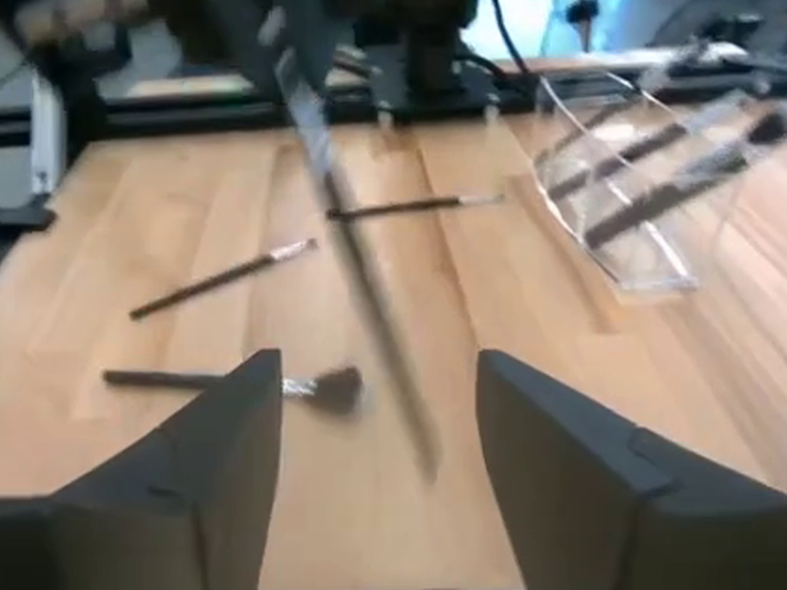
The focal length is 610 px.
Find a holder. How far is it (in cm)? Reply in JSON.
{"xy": [652, 258], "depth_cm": 40.5}
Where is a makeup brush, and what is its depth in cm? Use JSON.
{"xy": [329, 391], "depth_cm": 32.8}
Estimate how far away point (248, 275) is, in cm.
42.0
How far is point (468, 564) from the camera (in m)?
0.248
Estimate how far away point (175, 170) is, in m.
0.562
